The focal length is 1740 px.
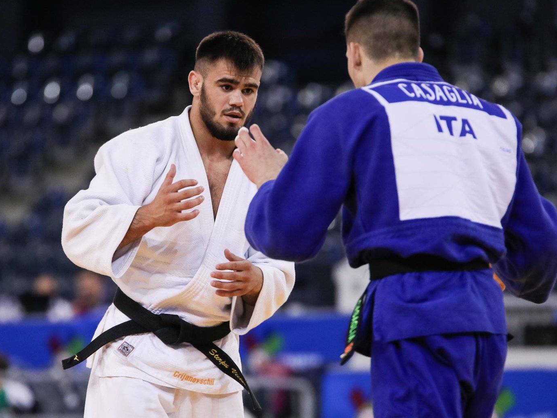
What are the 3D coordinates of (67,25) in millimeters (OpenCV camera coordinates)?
(-4964, -4320, 40926)

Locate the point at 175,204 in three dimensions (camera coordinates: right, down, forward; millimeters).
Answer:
(-339, -16, 5697)

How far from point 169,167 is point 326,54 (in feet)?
99.8

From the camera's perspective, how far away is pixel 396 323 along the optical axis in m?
4.82

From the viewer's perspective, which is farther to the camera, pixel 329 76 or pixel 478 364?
pixel 329 76

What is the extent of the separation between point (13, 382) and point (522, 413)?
4.38 metres

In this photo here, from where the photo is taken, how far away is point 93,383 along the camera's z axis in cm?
621

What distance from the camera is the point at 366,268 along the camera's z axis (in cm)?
581

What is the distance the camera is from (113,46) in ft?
118

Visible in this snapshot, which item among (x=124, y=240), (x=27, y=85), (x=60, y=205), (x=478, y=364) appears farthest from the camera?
(x=27, y=85)

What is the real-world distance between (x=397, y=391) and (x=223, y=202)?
189 cm

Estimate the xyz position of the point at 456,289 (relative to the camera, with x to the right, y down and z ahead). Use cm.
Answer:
(50, 23, 489)

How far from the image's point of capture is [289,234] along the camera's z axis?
496 centimetres

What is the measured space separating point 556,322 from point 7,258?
13.9m

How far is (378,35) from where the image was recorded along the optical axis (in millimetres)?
5425

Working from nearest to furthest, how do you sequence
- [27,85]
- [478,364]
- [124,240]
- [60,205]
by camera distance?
[478,364] → [124,240] → [60,205] → [27,85]

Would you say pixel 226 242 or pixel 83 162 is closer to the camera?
pixel 226 242

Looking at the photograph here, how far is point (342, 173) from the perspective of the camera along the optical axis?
4966 mm

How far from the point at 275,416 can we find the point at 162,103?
801 inches

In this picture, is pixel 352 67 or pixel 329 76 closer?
pixel 352 67

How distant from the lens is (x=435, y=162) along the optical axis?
4977 mm

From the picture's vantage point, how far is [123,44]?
35811 millimetres

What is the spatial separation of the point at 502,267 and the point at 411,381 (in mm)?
992
